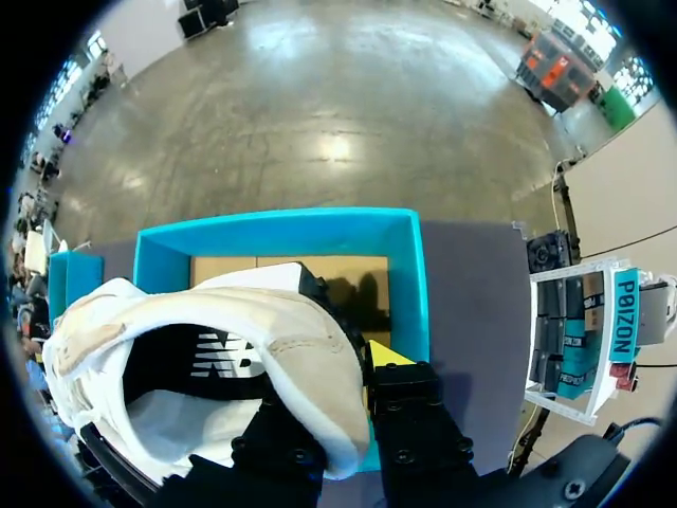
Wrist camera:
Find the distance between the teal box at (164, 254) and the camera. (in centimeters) 25.7 centimeters.
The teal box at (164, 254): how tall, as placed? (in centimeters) 13.8 centimeters.
